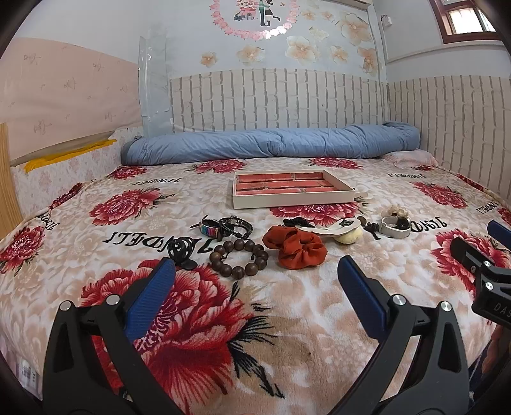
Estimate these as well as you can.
How long is the orange scrunchie in reality? Approximately 0.101m
Give an estimate of the distance between the floral blanket seen at 279,340 and the orange scrunchie seen at 302,248. Approximately 0.159m
